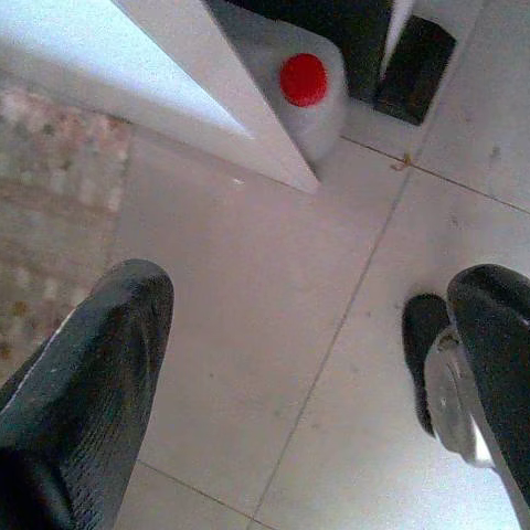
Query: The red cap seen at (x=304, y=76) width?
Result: Approximately 39 millimeters.
